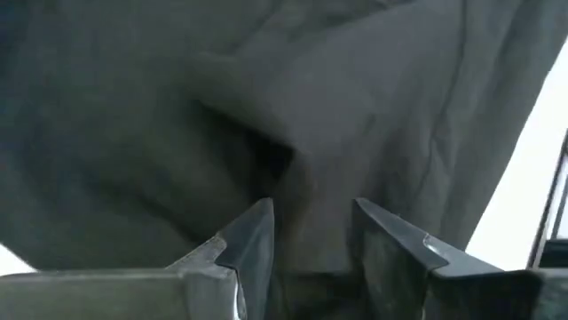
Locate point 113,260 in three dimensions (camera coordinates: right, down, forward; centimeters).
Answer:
(-8.3, 4.7, 13.7)

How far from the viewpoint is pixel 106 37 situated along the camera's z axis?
14.5cm

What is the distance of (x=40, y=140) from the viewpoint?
5.31 inches

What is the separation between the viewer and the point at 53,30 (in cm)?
13.8

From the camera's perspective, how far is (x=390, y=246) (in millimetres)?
75

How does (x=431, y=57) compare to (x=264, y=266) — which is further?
(x=431, y=57)

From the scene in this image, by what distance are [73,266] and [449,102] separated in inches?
9.80

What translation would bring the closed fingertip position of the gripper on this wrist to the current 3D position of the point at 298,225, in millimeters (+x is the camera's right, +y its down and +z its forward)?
(-3, 16, 54)

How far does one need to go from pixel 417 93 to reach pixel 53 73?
215mm

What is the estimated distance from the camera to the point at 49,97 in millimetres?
137

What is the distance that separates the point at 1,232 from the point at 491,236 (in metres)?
0.320

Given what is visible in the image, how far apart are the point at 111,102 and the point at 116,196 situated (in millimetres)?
48

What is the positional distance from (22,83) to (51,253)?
0.080 meters

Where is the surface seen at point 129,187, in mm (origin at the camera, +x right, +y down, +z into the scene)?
(-81, 12, 148)

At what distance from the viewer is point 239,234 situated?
75 millimetres

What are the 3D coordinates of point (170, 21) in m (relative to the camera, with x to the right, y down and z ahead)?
(-0.062, -0.076, 0.154)

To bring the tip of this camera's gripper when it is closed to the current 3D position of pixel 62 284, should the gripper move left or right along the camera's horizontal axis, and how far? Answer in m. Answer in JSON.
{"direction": "left", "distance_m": 0.038}

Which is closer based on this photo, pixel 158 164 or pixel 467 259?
pixel 467 259

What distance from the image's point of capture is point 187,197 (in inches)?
6.01

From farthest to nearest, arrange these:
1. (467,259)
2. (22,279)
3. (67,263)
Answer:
(67,263) > (467,259) > (22,279)

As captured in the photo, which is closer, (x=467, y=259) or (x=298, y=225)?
(x=467, y=259)

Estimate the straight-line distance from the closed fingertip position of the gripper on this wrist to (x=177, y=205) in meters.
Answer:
0.080

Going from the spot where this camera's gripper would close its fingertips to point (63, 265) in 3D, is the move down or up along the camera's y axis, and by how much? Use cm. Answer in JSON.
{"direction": "down", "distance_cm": 2.7}

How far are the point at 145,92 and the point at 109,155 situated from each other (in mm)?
37

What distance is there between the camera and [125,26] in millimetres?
147

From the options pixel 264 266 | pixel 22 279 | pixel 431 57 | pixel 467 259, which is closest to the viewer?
pixel 22 279

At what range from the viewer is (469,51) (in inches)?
8.50
